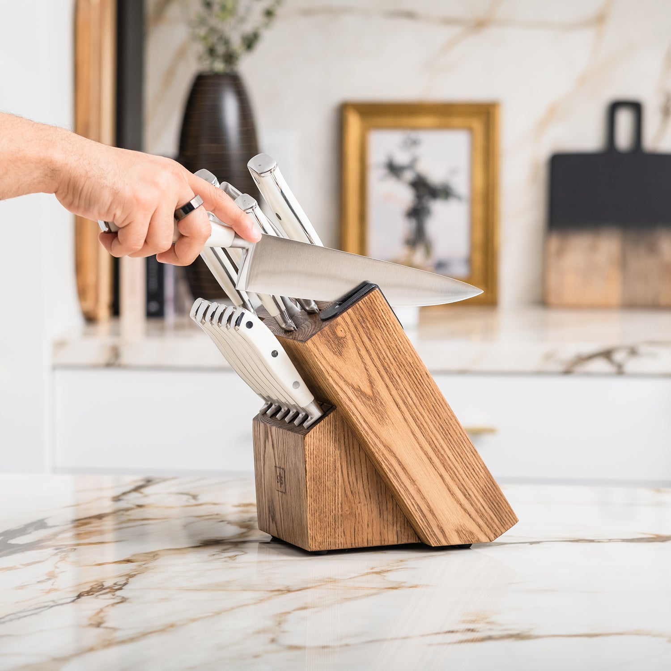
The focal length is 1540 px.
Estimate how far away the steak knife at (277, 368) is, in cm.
129.2
